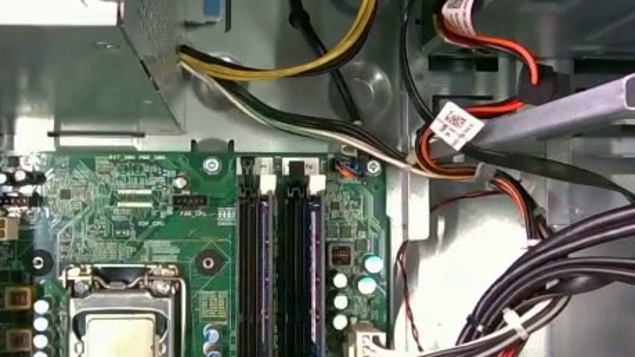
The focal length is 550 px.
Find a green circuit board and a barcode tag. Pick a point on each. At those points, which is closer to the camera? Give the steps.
Green circuit board: pixel (107, 211), depth ≈ 24.5 cm
Barcode tag: pixel (455, 125), depth ≈ 17.7 cm
Comparison: 17.7 < 24.5
Closer: barcode tag
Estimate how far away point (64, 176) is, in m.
0.245
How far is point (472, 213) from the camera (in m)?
0.267
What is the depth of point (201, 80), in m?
0.259
